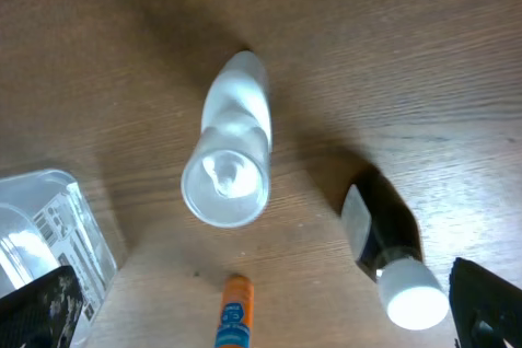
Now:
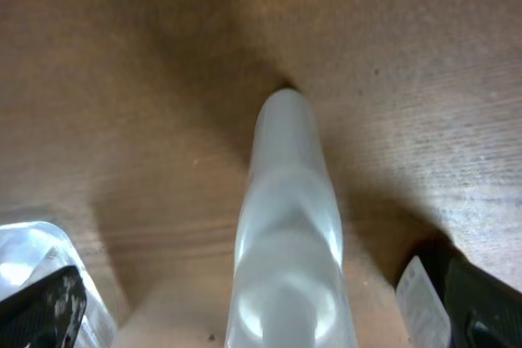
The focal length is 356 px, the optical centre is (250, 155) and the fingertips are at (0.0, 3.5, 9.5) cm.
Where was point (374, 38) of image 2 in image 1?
[306, 12]
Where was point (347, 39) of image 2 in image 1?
[286, 14]
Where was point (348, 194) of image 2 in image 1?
[297, 136]
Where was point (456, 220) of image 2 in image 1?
[384, 156]
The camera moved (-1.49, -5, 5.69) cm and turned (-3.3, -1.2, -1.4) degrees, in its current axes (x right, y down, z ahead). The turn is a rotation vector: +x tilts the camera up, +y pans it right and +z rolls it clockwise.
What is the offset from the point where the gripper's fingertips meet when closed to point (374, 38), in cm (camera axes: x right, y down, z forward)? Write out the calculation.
Match in image 1: (306, 12)
Lens distortion: small
Corrected for the turn = (306, 12) rotated by (3.3, 1.2, 1.4) degrees = (319, -11)
Disparity in x = 319 − 374 = -55 px
Pixels from centre = 319 − 250 = 69 px
Depth = (focal length × move right − pixels from centre × move ahead) / disparity = (356 × (-1.49) − 69 × 5.69) / (-55) = (-530.44 − 392.61) / (-55) = -923.05 / (-55) = 16.8 cm
Right of the camera = (x − centre x) × depth / focal length = (374 − 250) × 16.8 / 356 = 5.9 cm
Down from the camera = (y − centre y) × depth / focal length = (38 − 155) × 16.8 / 356 = -5.5 cm
Offset = (right, down, depth) − fingertips = (5.9, -5.5, 16.8) − (0.0, 3.5, 9.5) = (5.9, -9.0, 7.3) cm
If I closed now, would that point be between the fingertips? no
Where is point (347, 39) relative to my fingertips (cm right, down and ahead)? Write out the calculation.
Match in image 1: (286, 14)
Lens distortion: small
Corrected for the turn = (286, 14) rotated by (3.3, 1.2, 1.4) degrees = (298, -10)
Disparity in x = 298 − 347 = -49 px
Pixels from centre = 298 − 250 = 48 px
Depth = (focal length × move right − pixels from centre × move ahead) / disparity = (356 × (-1.49) − 48 × 5.69) / (-49) = (-530.44 − 273.12) / (-49) = -803.56 / (-49) = 16.4 cm
Right of the camera = (x − centre x) × depth / focal length = (347 − 250) × 16.4 / 356 = 4.5 cm
Down from the camera = (y − centre y) × depth / focal length = (39 − 155) × 16.4 / 356 = -5.3 cm
Offset = (right, down, depth) − fingertips = (4.5, -5.3, 16.4) − (0.0, 3.5, 9.5) = (4.5, -8.8, 6.9) cm
If I closed now, would that point be between the fingertips? no
